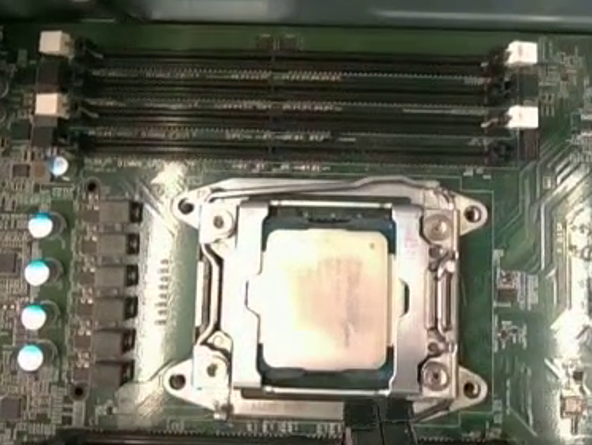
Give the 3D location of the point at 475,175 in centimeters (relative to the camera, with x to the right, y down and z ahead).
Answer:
(5.9, -1.6, 20.5)

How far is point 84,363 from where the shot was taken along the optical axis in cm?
20.9

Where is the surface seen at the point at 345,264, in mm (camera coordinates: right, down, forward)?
(16, 13, 198)

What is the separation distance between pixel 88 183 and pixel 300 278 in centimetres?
7.8

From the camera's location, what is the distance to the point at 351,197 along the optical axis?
20.3 cm

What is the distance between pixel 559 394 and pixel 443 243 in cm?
6.1

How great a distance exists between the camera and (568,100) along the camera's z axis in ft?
0.669

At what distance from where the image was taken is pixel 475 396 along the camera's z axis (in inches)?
7.88

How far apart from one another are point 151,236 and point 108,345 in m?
0.036

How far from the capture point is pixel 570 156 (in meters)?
0.203

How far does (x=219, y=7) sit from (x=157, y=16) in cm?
2.3

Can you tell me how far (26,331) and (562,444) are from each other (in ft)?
0.577

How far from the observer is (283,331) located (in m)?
0.199

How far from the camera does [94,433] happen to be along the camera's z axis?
0.675 ft

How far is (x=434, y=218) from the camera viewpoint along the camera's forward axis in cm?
20.0

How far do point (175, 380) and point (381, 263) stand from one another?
76 millimetres

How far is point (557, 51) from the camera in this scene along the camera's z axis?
0.673ft

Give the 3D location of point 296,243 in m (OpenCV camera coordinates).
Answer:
(0.000, 0.007, 0.200)
